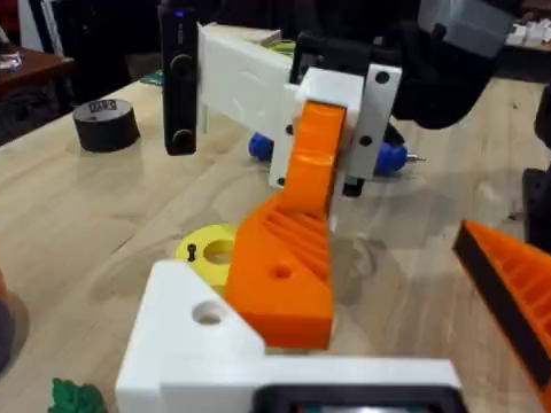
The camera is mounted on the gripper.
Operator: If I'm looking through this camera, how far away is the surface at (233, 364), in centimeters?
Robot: roughly 10.0 cm
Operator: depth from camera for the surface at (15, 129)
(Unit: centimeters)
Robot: roughly 285.9 cm
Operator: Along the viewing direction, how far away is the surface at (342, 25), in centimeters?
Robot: roughly 32.8 cm
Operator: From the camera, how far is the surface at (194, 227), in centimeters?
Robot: roughly 46.3 cm
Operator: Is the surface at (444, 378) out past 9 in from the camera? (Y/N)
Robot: N
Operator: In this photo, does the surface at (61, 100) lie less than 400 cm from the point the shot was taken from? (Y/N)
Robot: Y
